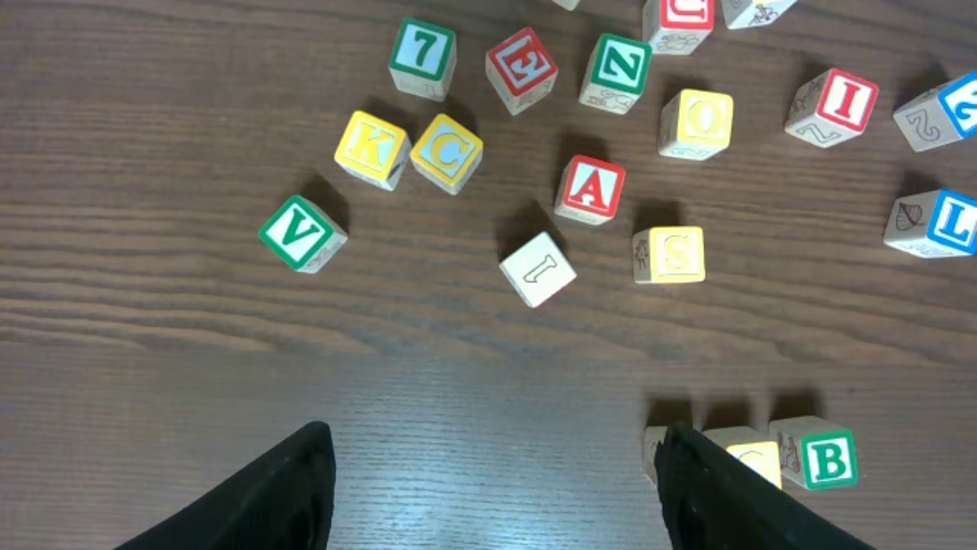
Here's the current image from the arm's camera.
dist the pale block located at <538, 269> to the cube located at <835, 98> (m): 0.193
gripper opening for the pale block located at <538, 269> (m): 0.031
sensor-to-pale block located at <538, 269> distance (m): 0.265
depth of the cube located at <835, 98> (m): 0.274
